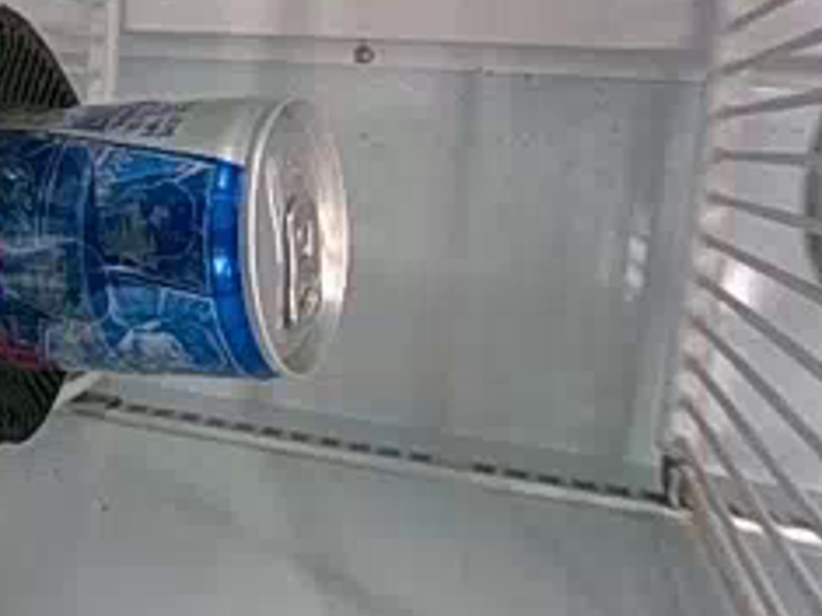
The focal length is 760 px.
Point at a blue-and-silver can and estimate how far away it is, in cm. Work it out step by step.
Pixel: (103, 239)
Opposite edges: (19, 120), (19, 362)
Apparent span = 362 - 120 = 242 px
Physical span ≈ 4.5 cm
Depth = focal length * physical span / apparent span = 760 * 4.5 / 242 = 14.1 cm
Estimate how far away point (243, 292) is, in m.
0.12
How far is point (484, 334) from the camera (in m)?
0.37
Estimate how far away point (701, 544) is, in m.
0.29
